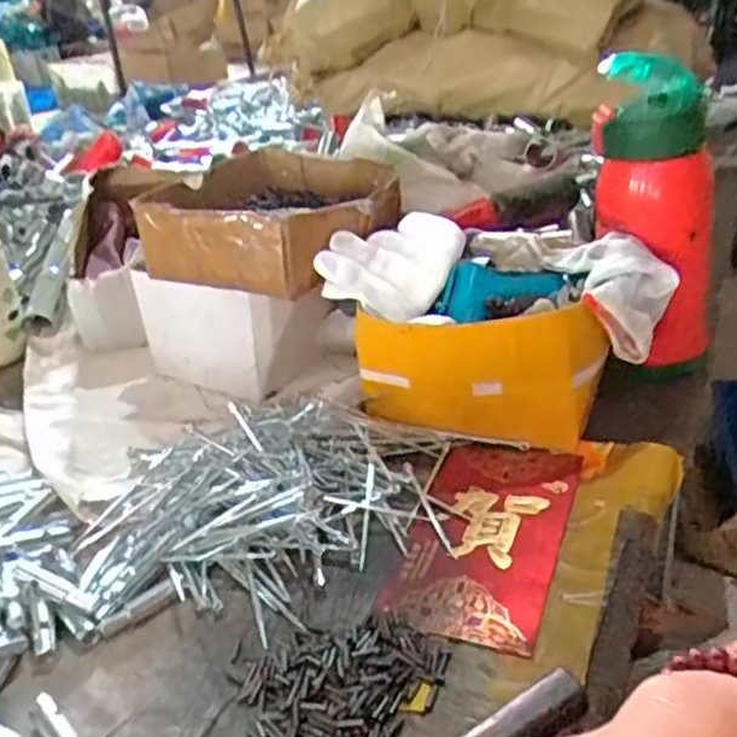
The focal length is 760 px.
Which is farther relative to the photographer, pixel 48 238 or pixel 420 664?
pixel 48 238

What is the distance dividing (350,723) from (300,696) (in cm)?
2.6

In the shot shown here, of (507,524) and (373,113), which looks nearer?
(507,524)

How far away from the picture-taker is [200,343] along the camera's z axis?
612 mm

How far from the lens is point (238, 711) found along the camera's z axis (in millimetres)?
356

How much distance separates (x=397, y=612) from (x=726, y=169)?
89.6 cm

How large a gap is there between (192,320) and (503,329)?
0.857ft

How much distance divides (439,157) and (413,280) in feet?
0.848

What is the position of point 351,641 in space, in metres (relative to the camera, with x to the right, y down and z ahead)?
(-0.008, 0.136, 0.380)

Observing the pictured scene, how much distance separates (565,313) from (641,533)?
0.135 m

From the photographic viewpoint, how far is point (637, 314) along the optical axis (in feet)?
1.625

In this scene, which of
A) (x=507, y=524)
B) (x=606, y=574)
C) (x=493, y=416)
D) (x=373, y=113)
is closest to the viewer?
(x=606, y=574)

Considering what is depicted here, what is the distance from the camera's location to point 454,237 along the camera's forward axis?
0.538 meters

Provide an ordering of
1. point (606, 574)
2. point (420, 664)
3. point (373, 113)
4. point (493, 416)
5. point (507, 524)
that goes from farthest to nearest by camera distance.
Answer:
point (373, 113) → point (493, 416) → point (507, 524) → point (606, 574) → point (420, 664)

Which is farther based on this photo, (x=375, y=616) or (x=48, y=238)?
(x=48, y=238)

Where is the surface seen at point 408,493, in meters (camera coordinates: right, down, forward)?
(0.025, 0.078, 0.478)

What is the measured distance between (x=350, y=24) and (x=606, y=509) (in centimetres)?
96.4

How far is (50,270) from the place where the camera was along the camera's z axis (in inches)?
29.33

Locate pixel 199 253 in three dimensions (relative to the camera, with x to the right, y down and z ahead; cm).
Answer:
(-12.3, -8.3, 55.7)

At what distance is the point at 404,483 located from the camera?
48.2 cm

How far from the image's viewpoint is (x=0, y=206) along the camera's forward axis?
0.832 m

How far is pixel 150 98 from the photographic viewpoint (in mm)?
2168

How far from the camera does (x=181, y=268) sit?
1.885 feet
